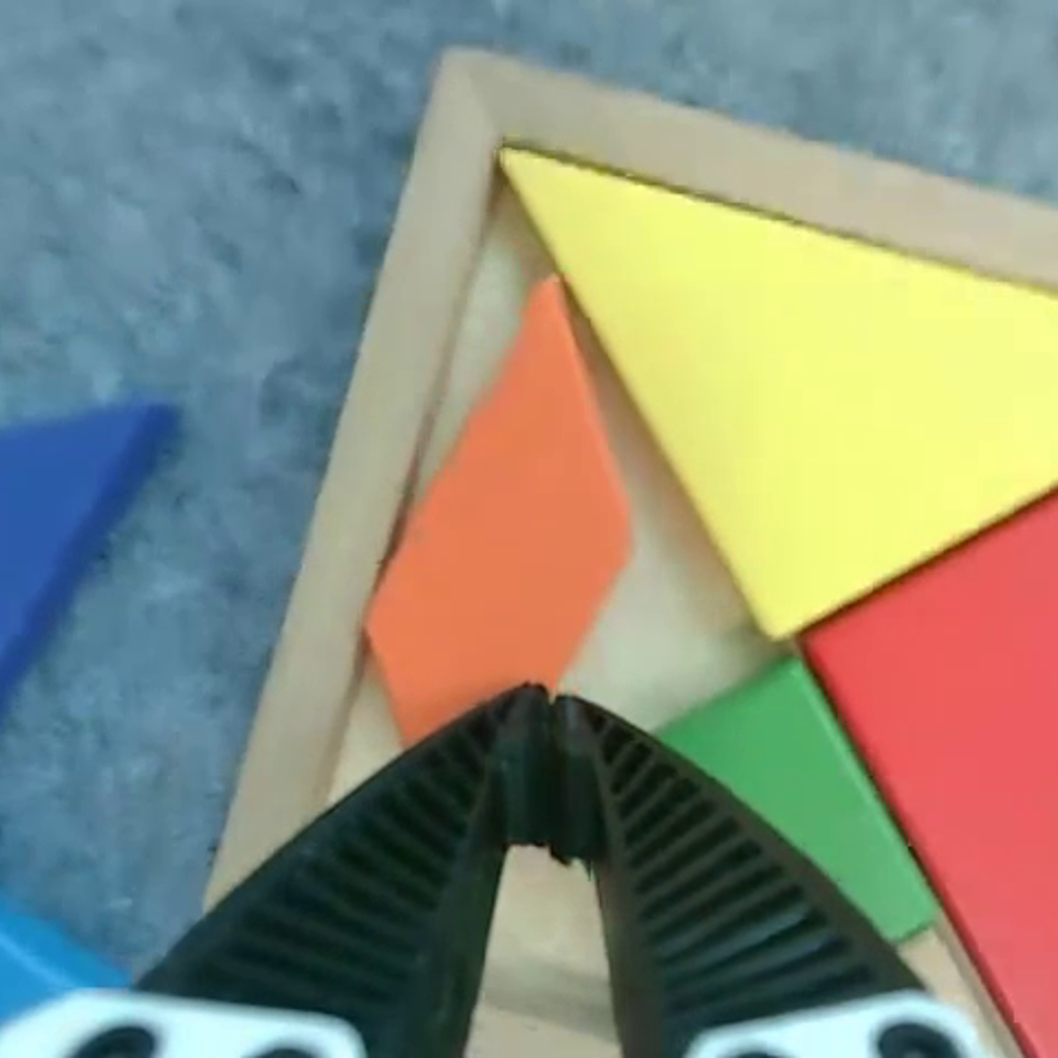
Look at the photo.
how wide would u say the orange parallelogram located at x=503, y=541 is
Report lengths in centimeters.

2.6 centimeters.

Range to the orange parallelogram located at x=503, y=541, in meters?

0.125 meters.

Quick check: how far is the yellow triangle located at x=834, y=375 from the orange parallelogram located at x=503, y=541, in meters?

0.046 meters.

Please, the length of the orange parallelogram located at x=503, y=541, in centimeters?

5.0 centimeters.

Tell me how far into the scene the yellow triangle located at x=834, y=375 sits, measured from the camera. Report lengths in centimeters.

12.2 centimeters.

